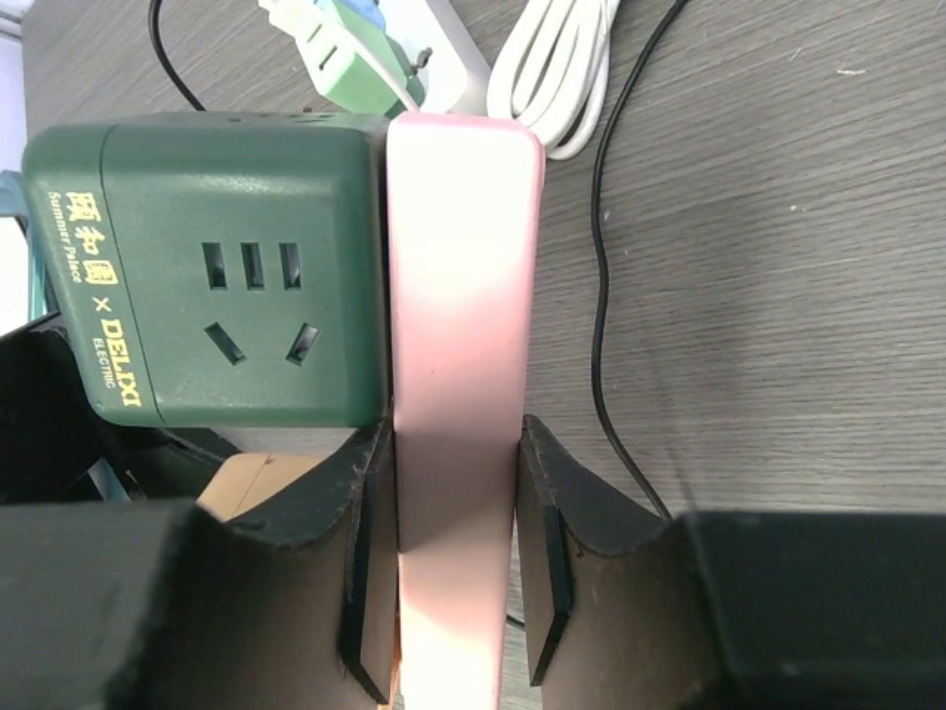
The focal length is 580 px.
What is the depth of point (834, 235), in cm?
19.7
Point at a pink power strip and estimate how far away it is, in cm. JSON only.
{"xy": [464, 173], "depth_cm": 10.3}
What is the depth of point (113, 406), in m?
0.11
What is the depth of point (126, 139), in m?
0.09
